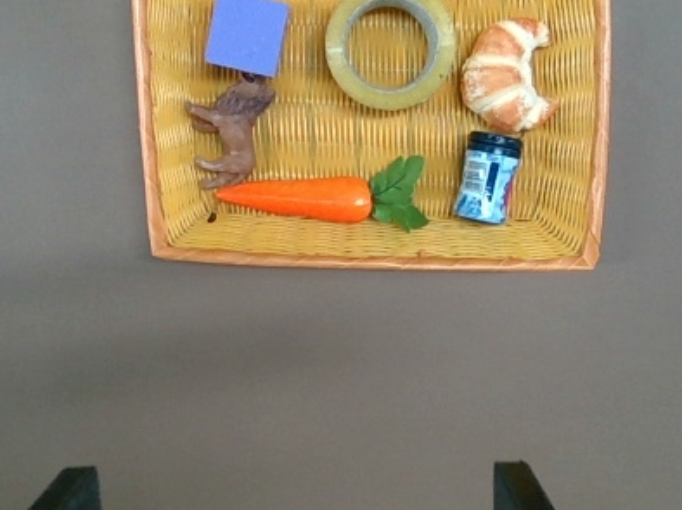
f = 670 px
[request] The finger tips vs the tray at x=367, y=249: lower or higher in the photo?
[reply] Lower
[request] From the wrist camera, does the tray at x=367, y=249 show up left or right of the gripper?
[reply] Right
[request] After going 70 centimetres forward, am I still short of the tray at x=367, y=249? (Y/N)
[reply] N
